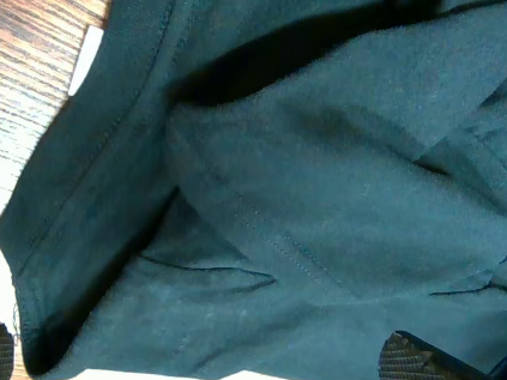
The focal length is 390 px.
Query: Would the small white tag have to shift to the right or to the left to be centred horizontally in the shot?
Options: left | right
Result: right
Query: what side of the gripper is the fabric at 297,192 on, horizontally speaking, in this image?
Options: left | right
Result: right
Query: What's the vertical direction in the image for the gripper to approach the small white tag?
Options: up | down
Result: up
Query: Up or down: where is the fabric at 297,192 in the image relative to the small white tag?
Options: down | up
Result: down
